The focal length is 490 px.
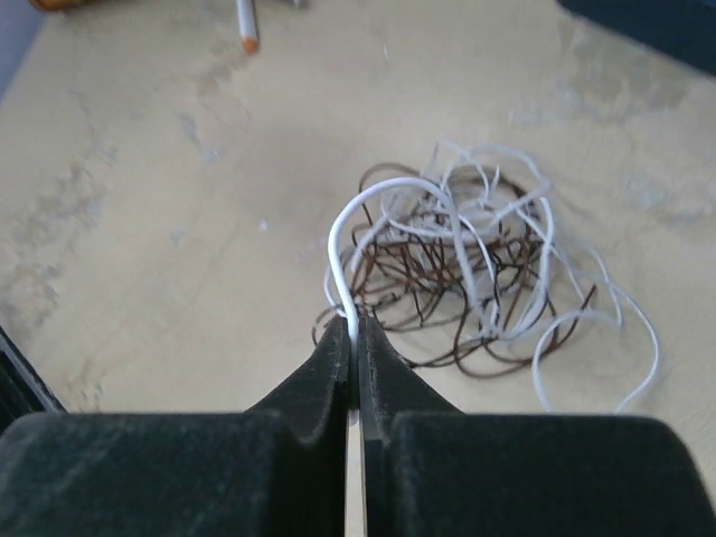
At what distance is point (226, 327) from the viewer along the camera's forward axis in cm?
35.4

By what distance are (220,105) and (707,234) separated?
34.9 centimetres

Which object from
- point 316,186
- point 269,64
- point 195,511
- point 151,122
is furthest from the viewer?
point 151,122

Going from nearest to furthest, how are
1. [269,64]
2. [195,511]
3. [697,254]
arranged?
[195,511], [697,254], [269,64]

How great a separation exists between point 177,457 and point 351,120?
13.12 inches

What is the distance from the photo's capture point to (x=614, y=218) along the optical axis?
26.2 cm

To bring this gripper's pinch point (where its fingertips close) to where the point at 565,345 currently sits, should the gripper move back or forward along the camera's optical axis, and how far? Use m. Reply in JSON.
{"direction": "forward", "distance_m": 0.110}

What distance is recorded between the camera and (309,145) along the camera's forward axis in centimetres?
35.5

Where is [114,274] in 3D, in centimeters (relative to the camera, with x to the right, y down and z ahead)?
(-20.8, 0.5, 41.4)

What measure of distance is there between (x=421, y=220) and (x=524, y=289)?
0.243ft

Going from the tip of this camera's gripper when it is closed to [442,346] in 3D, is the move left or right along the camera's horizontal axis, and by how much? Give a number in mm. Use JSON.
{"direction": "right", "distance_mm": 51}

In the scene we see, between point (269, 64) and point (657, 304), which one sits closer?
point (657, 304)

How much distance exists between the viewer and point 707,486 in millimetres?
222

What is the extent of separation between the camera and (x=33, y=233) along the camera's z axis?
473 mm

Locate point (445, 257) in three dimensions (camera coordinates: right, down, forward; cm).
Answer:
(5.3, -0.6, 29.4)

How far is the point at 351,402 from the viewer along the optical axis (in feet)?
0.29

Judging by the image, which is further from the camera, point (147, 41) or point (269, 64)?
point (147, 41)

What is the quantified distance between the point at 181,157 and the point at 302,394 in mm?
368

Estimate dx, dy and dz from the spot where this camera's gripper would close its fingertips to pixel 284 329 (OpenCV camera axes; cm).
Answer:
(-4.9, 2.4, 18.4)

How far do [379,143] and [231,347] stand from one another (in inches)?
6.99

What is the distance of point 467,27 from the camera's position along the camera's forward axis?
1.053 feet

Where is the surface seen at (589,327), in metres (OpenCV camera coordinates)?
(0.123, 0.031, 0.256)

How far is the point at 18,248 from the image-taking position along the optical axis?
0.48 m

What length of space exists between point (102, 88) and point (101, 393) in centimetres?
28.9

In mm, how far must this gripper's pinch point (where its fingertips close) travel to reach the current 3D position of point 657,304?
181

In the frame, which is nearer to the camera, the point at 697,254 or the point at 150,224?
the point at 697,254

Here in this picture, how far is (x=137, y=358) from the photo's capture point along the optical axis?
38.4cm
